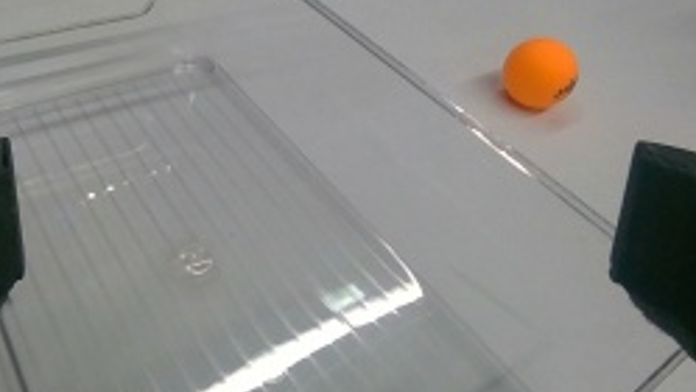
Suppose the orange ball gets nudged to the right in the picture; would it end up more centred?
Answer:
no
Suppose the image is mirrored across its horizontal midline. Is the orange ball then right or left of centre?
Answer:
right
